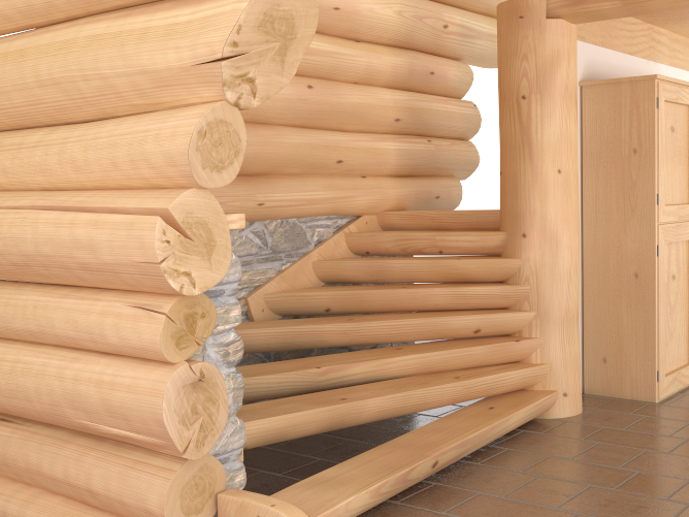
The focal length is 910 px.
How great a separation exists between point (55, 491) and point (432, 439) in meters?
2.04

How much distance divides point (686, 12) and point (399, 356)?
411cm

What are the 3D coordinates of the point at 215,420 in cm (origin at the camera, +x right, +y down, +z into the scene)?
(-56, 71, 400)

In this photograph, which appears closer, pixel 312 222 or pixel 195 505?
pixel 195 505

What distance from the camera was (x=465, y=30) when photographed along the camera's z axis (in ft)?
25.6

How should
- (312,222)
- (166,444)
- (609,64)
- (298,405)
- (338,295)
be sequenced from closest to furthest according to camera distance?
(166,444) < (298,405) < (338,295) < (312,222) < (609,64)

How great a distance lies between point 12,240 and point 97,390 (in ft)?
2.84

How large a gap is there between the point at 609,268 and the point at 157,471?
4.17 meters

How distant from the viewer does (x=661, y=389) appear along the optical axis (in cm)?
680

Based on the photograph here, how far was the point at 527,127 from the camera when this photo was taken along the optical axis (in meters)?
6.31

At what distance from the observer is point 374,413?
517 centimetres

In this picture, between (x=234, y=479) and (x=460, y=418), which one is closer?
(x=234, y=479)

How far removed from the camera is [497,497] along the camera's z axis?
4754mm

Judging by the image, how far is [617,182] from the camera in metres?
6.85

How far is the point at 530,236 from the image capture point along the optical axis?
6352mm

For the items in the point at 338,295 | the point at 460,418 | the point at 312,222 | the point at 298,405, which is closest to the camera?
the point at 298,405

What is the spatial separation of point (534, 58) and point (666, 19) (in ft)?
7.46

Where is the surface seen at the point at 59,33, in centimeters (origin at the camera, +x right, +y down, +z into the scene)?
(-134, -106, 430)

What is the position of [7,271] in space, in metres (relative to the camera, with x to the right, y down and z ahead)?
(-1.67, 0.07, 4.54)

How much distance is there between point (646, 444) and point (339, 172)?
9.16 feet

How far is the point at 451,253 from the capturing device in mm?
6688

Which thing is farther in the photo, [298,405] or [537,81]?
[537,81]

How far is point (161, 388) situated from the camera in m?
3.79
